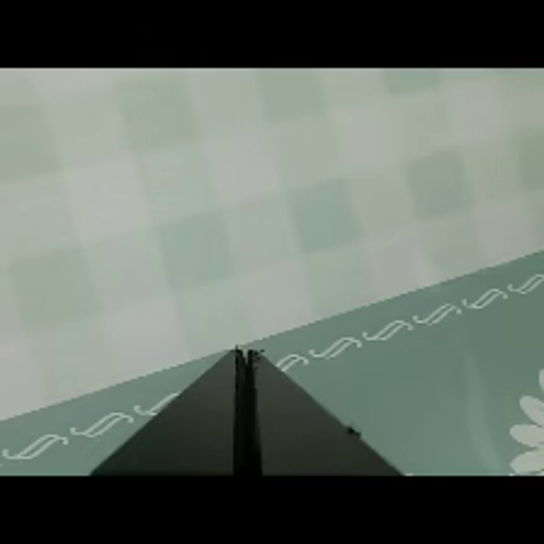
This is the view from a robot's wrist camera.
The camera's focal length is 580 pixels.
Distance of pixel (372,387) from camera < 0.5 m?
Yes.

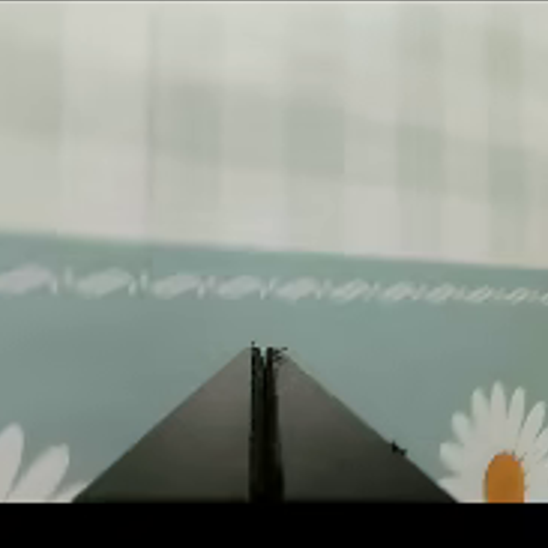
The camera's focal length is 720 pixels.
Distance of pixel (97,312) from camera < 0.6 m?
Yes.

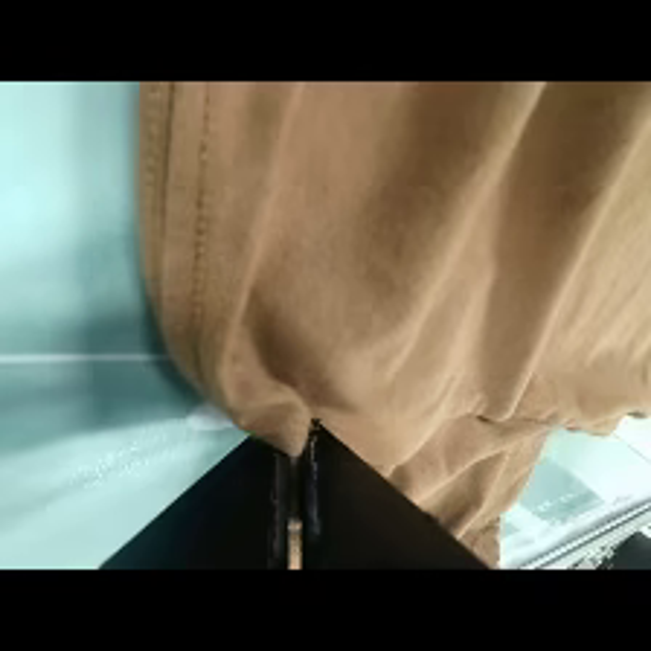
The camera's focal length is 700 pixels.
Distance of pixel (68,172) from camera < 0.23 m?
Yes.

